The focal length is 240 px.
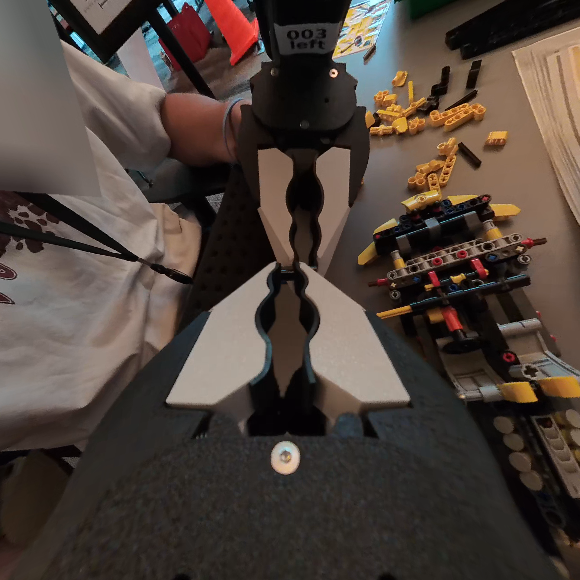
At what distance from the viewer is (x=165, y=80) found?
8.467 ft

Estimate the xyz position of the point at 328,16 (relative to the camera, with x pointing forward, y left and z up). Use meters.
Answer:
(0.132, -0.021, 0.149)

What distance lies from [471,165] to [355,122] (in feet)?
0.426

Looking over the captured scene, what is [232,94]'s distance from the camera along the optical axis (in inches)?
75.14

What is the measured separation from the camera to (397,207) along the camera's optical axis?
0.783ft

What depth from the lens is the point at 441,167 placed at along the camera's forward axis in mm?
231

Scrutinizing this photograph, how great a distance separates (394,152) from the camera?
26.2 cm

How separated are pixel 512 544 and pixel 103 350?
1.092 ft

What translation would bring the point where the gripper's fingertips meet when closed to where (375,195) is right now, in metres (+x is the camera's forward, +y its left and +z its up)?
(0.101, -0.090, 0.084)

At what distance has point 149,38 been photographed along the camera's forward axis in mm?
3075

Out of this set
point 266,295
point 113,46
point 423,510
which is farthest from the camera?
point 113,46

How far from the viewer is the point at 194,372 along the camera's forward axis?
7.2cm

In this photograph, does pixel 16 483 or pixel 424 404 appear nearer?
pixel 424 404

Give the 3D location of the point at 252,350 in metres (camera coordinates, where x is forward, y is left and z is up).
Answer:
(0.079, 0.012, -0.019)

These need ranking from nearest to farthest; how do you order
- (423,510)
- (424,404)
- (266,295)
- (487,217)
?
(423,510), (424,404), (266,295), (487,217)

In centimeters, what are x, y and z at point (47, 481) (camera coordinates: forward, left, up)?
(31.9, 31.8, -25.1)

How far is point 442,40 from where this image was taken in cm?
28.8

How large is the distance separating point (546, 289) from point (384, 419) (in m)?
0.192

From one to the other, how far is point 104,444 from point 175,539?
2.9 cm

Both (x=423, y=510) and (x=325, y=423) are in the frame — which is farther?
(x=325, y=423)

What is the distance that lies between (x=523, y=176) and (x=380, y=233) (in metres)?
0.123

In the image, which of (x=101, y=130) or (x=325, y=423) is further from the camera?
(x=101, y=130)

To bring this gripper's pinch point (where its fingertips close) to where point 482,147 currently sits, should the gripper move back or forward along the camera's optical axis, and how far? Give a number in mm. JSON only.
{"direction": "forward", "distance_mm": 71}

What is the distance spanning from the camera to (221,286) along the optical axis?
26.8cm

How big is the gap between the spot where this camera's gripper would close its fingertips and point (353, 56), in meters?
0.383

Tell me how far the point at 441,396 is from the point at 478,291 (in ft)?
0.381

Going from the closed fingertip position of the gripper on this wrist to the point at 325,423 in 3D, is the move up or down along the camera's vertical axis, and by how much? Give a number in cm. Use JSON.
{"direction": "down", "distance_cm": 12.3}
